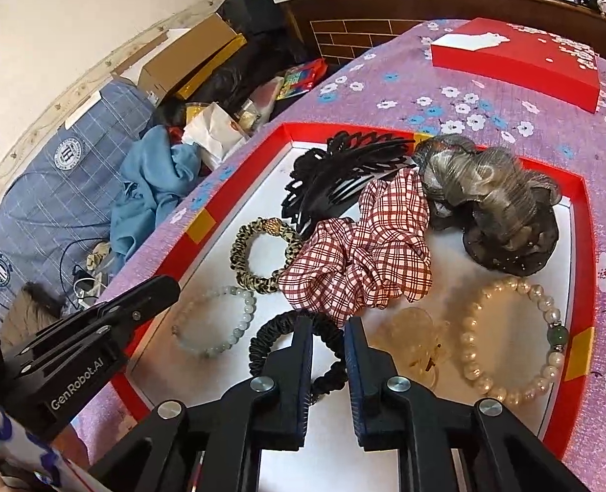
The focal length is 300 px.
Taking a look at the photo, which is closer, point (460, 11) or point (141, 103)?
point (460, 11)

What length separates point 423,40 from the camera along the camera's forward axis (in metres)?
0.389

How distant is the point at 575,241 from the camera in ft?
0.440

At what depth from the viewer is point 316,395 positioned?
13.7cm

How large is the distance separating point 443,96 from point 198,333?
0.333 metres

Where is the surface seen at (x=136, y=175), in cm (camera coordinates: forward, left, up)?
(83.8, 53.4, 22.4)

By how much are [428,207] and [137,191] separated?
924 mm

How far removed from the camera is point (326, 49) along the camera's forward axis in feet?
3.192

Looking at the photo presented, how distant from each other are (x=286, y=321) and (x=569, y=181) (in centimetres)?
20.8

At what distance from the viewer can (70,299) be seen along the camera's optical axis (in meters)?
0.887

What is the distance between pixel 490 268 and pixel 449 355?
56 millimetres

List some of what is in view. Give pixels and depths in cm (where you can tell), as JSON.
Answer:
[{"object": "leopard scrunchie", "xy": [260, 252], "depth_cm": 21.4}, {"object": "red plaid scrunchie", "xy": [370, 252], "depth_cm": 14.7}, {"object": "black hair tie", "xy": [282, 341]}, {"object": "pearl bracelet", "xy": [509, 346]}, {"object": "red-rimmed white tray", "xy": [580, 222], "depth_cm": 13.1}, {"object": "red lid", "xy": [522, 56], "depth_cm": 24.2}]

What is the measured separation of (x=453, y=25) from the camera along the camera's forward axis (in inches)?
16.19

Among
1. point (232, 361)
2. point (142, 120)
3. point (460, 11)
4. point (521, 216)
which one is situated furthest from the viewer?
point (142, 120)

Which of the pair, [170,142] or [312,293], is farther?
[170,142]

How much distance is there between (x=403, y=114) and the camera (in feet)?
0.913

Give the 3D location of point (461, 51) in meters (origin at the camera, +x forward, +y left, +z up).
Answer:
(0.285, -0.198, 0.252)

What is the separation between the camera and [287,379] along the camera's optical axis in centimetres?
8.4
